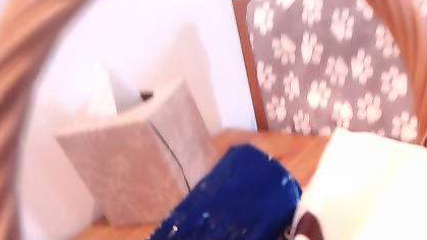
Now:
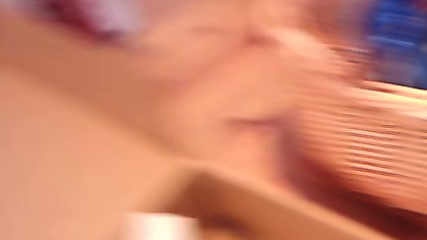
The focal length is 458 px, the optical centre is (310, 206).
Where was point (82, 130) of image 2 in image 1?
out of view
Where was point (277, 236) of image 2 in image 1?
out of view
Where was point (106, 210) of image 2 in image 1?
out of view
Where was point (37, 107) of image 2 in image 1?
out of view
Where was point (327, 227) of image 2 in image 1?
out of view
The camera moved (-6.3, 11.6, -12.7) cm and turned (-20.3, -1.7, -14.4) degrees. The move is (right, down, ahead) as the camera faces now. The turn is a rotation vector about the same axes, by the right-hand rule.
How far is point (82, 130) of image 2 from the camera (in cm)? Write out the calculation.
Match in image 1: out of view, so can't triangulate
Depth: about 32.3 cm
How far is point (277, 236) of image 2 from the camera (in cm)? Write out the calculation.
Match in image 1: out of view, so can't triangulate
Depth: about 31.6 cm
